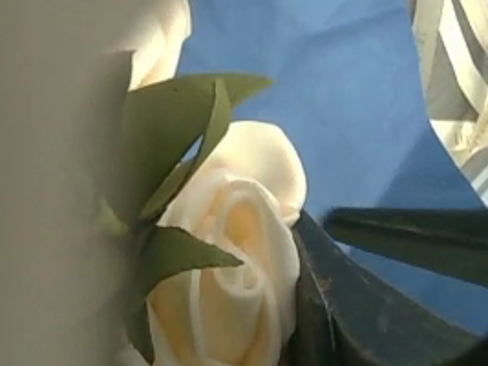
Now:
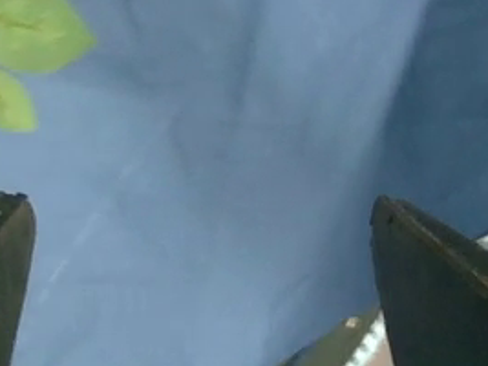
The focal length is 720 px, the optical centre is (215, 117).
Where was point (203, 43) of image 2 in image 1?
hidden
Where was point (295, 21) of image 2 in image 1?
hidden
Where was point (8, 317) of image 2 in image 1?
on the gripper
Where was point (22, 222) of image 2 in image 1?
on the gripper
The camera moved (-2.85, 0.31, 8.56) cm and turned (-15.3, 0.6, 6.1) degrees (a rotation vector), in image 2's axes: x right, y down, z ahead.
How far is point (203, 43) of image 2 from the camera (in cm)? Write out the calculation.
Match in image 1: hidden, so can't triangulate
Depth ≈ 33.6 cm
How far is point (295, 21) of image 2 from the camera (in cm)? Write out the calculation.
Match in image 1: hidden, so can't triangulate
Depth ≈ 37.0 cm
